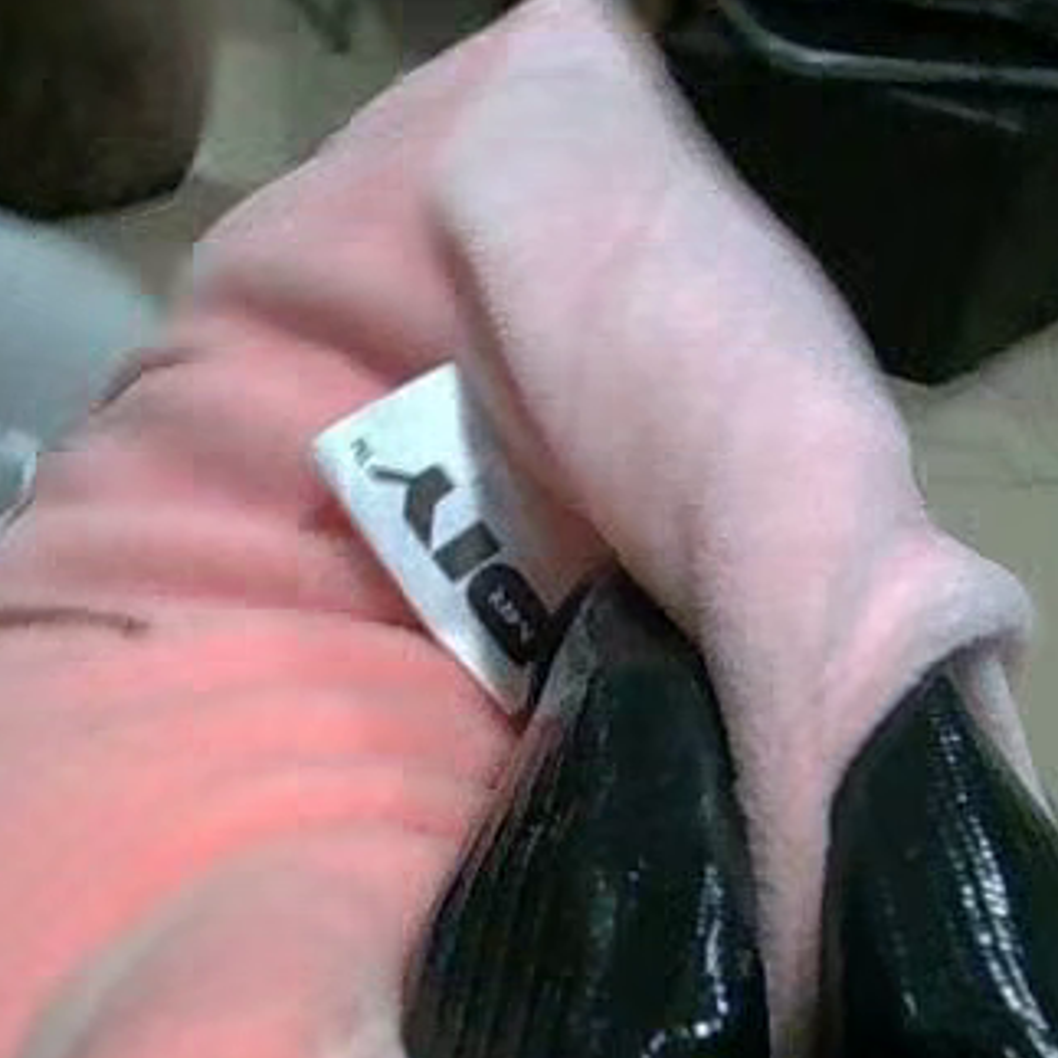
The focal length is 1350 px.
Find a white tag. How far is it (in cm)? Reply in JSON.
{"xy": [476, 551], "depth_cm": 11.1}
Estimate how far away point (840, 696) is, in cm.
6.8
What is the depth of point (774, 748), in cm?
6.8
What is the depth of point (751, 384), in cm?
8.7
